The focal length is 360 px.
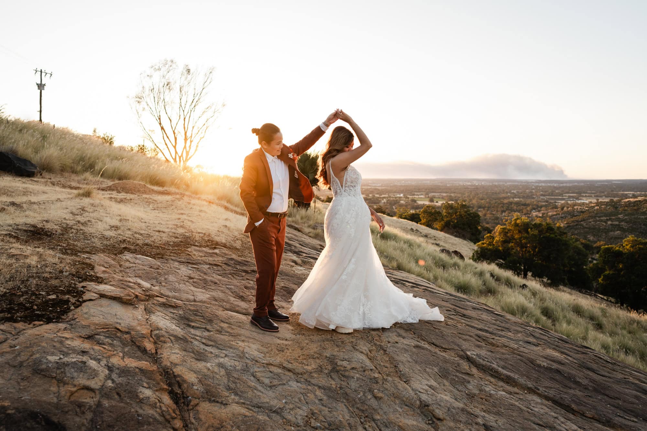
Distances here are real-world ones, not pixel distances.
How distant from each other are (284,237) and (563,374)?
3529 mm

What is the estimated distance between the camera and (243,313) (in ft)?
13.0

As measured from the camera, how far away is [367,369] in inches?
124

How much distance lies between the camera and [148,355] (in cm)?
264

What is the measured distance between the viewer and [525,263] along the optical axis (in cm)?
2802

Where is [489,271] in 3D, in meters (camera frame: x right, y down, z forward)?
(6.65, 2.23, 14.36)

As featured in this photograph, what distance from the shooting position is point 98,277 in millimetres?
3707

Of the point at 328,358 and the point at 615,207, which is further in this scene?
the point at 615,207

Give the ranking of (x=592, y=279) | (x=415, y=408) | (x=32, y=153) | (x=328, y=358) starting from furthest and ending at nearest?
(x=592, y=279) → (x=32, y=153) → (x=328, y=358) → (x=415, y=408)

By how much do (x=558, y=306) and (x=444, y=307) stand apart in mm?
7246

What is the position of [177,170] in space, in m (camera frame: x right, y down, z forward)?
(-6.32, -1.95, 15.56)

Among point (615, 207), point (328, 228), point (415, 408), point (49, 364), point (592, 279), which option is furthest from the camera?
point (615, 207)

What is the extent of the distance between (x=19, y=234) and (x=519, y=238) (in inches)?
1216

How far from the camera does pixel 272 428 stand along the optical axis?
88.7 inches

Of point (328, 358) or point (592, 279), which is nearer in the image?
point (328, 358)

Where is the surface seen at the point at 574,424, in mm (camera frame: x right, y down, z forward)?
(2113, 1760, 3021)

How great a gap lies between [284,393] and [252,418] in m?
0.38

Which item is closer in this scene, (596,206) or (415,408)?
(415,408)

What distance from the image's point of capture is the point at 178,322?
328 centimetres

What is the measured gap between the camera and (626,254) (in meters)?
23.2

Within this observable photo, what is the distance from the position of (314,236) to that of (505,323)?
21.2 ft

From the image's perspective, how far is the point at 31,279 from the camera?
3.28 metres

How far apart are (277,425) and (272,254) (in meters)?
1.72
